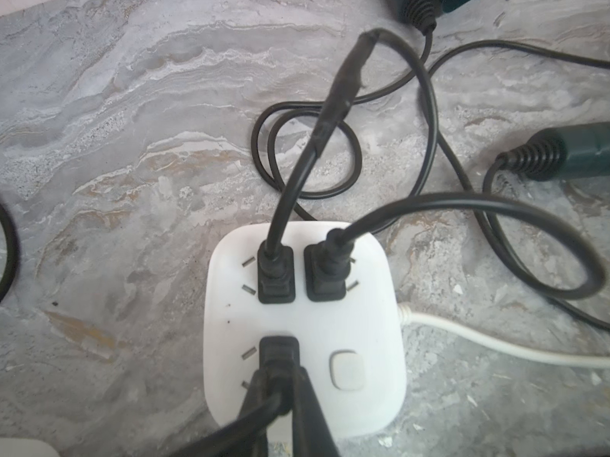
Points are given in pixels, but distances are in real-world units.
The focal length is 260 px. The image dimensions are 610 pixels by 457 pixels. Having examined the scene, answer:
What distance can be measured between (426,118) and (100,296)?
0.249 m

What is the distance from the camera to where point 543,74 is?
0.238 m

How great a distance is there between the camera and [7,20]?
0.633 feet

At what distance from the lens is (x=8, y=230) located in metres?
0.142

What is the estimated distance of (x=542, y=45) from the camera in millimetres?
250

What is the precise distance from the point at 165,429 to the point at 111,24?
0.284 m

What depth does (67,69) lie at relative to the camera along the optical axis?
18.5 centimetres

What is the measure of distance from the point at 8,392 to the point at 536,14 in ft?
1.553

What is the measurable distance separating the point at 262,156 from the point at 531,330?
196 mm

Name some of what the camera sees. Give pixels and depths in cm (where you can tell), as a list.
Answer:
- white power strip [356,317]: 12.8 cm
- black plug [280,348]

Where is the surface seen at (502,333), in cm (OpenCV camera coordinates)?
(11.6, 5.8, 16.5)

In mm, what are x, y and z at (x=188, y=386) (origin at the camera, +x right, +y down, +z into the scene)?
(-63, 80, 132)

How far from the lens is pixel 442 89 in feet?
0.725

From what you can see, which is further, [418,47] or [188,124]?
[418,47]

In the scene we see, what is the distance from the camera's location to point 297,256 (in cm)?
12.7

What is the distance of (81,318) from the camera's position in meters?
0.135

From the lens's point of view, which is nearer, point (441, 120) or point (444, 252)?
point (444, 252)

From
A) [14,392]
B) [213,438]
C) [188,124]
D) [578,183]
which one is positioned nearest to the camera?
[213,438]
